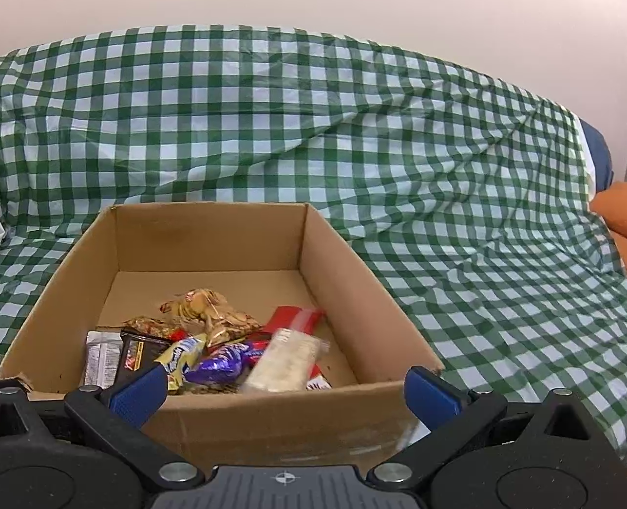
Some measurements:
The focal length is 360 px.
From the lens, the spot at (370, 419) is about 0.21 m away.
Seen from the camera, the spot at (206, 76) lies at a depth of 0.65 m.
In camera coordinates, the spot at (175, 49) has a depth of 0.62 m.
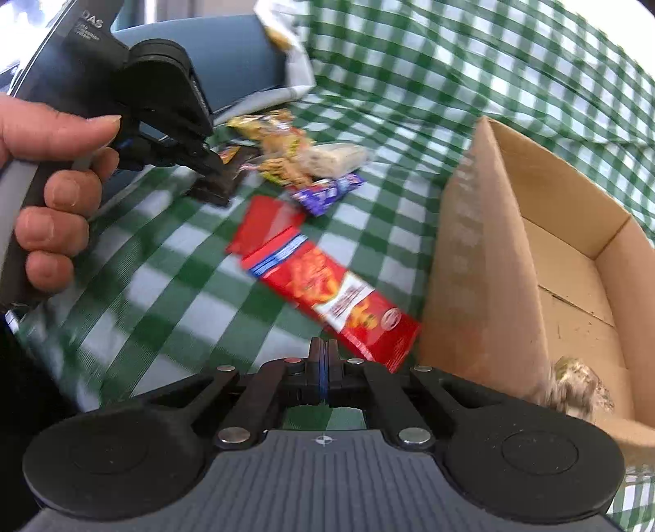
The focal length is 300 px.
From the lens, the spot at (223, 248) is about 0.25 m away.
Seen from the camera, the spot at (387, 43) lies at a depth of 0.43 m.
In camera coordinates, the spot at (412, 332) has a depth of 0.23 m.
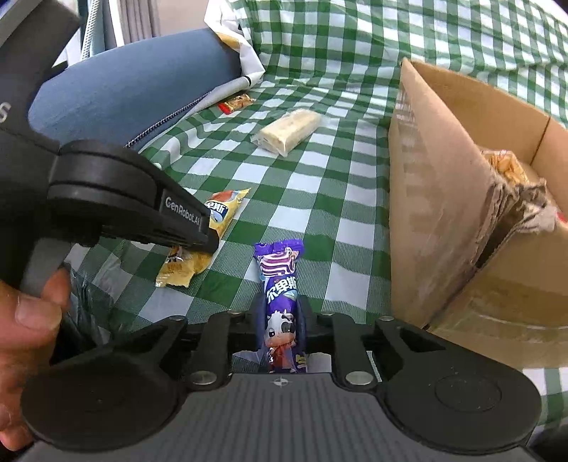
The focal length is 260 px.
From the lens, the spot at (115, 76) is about 0.24 m away.
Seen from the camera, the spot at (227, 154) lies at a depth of 0.32 m.
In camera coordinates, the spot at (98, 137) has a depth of 0.24 m.
